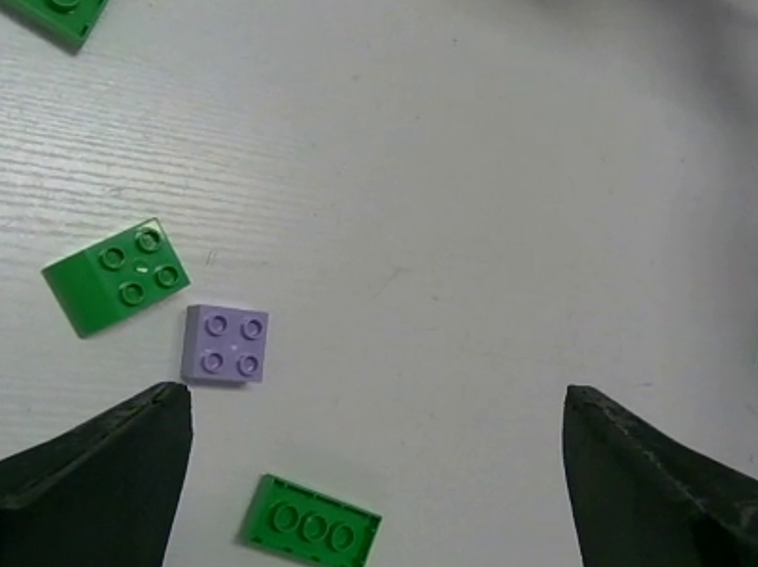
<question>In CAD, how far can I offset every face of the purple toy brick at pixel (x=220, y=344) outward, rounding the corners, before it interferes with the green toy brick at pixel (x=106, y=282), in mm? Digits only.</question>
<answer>11</answer>
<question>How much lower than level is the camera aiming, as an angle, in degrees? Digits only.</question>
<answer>60</answer>
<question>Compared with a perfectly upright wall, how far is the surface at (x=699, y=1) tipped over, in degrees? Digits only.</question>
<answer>90</answer>
